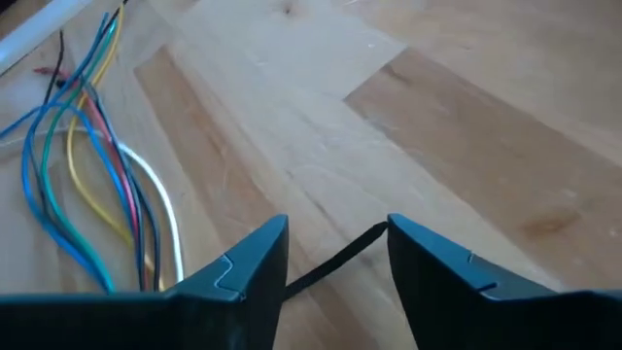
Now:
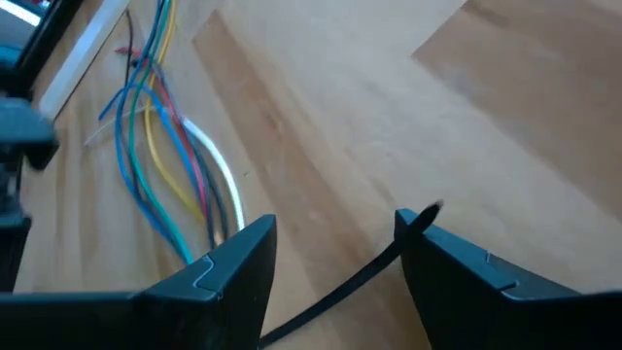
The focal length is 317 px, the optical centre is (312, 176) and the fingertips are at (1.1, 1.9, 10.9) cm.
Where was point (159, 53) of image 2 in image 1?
[94, 77]
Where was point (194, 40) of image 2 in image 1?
[137, 69]
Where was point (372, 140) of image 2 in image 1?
[308, 163]
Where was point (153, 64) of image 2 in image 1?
[84, 86]
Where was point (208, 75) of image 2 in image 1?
[149, 102]
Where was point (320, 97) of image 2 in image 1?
[263, 128]
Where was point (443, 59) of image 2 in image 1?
[367, 105]
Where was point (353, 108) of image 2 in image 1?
[292, 137]
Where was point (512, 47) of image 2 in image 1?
[420, 103]
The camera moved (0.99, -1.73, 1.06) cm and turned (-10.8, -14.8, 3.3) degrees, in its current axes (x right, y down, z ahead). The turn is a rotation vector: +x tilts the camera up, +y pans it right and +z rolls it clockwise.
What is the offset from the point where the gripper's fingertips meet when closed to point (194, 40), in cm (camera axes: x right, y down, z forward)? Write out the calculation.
Same point in image 1: (137, 69)
Lens distortion: small
Corrected for the turn = (137, 69) rotated by (10.8, 14.8, -3.3) degrees = (216, 21)
Parallax in x = 216 - 194 = 22 px
Pixels from centre = 216 - 312 = -96 px
Depth = (focal length * move right - pixels from centre * move ahead) / parallax = (317 * 0.99 - (-96) * 1.06) / 22 = (313.83 - (-101.76)) / 22 = 415.59 / 22 = 18.9 cm
Right of the camera = (x - centre x) * depth / focal length = (194 - 312) * 18.9 / 317 = -7.0 cm
Down from the camera = (y - centre y) * depth / focal length = (40 - 176) * 18.9 / 317 = -8.1 cm
Offset = (right, down, depth) - fingertips = (-7.0, -8.1, 18.9) - (1.1, 1.9, 10.9) = (-8.1, -10.0, 8.0) cm
Between the fingers? no
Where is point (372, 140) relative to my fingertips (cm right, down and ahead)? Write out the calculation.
Same point in image 1: (308, 163)
Lens distortion: small
Corrected for the turn = (308, 163) rotated by (10.8, 14.8, -3.3) degrees = (390, 98)
Parallax in y = 98 - 140 = -42 px
Pixels from centre = 98 - 176 = -78 px
Depth = (focal length * move down - pixels from centre * move ahead) / parallax = (317 * (-1.73) - (-78) * 1.06) / (-42) = (-548.41 - (-82.68)) / (-42) = -465.73 / (-42) = 11.1 cm
Right of the camera = (x - centre x) * depth / focal length = (372 - 312) * 11.1 / 317 = 2.1 cm
Down from the camera = (y - centre y) * depth / focal length = (140 - 176) * 11.1 / 317 = -1.3 cm
Offset = (right, down, depth) - fingertips = (2.1, -1.3, 11.1) - (1.1, 1.9, 10.9) = (1.0, -3.2, 0.2) cm
Between the fingers? no
